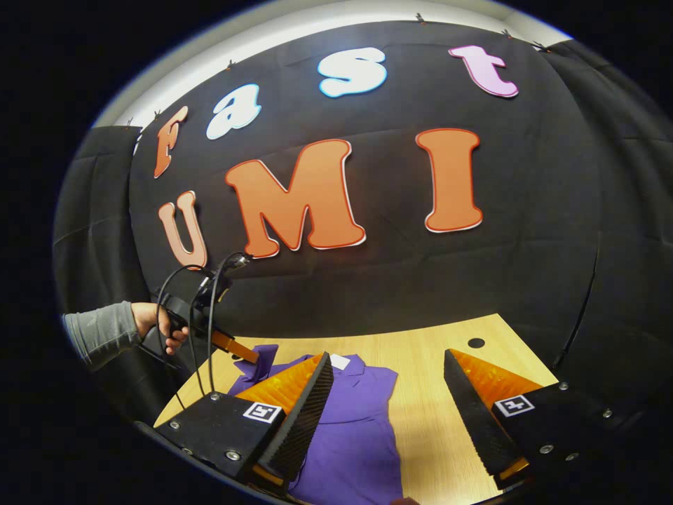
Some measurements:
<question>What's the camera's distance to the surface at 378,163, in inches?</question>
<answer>19.2 inches</answer>
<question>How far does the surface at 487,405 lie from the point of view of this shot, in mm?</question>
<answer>59 millimeters</answer>
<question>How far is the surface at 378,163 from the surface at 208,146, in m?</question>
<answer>0.533 meters</answer>
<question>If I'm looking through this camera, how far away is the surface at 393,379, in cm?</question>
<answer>47.6 centimeters</answer>
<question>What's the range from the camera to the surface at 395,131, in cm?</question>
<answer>44.9 centimeters</answer>
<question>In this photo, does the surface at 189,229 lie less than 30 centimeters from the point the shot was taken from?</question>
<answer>no</answer>
